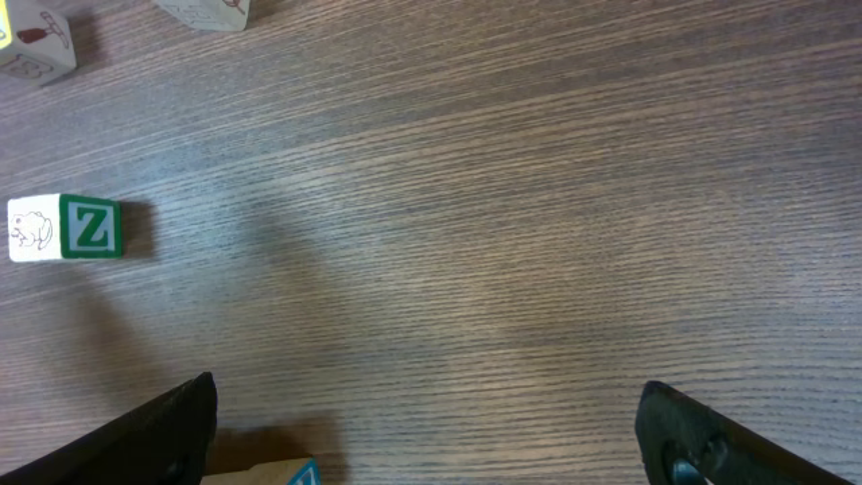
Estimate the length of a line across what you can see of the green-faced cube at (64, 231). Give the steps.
Actual size ≈ 2.9 cm
Edge pixels: (63, 194), (66, 258)
Size in pixels = √((66 - 63)² + (258 - 194)²) = 64 px
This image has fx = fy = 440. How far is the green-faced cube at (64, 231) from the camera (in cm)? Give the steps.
Depth = focal length × actual size / size in pixels = 440 × 2.9 / 64 = 19.9 cm
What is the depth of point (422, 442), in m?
0.185
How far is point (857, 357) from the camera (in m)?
0.152
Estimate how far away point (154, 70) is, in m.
0.219
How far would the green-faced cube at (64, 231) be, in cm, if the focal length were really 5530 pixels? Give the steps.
Depth = focal length × actual size / size in pixels = 5530 × 2.9 / 64 = 250.6 cm
